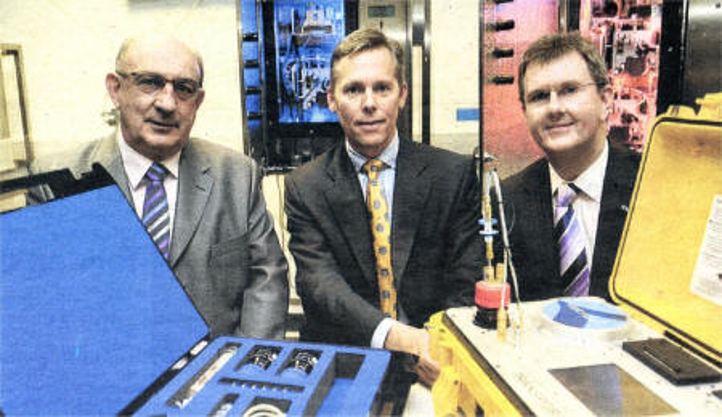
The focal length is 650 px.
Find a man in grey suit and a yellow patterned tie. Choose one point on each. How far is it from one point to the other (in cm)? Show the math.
Man in grey suit: pixel (411, 215), depth ≈ 129.7 cm
Yellow patterned tie: pixel (381, 238), depth ≈ 130.2 cm
Gap in the image plane ≈ 7.6 cm
Depth gap = 130.2 - 129.7 = 0.5 cm
Total distance = sqrt(gap in the image plane^2 + depth gap^2) = sqrt(7.6^2 + 0.5^2) = 7.6 cm
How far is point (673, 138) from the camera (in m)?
0.855
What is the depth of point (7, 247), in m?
0.703
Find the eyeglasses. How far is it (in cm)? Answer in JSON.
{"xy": [161, 82], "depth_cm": 116.8}
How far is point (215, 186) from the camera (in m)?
1.235
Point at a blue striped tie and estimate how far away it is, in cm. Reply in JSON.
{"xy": [570, 242], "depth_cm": 114.6}
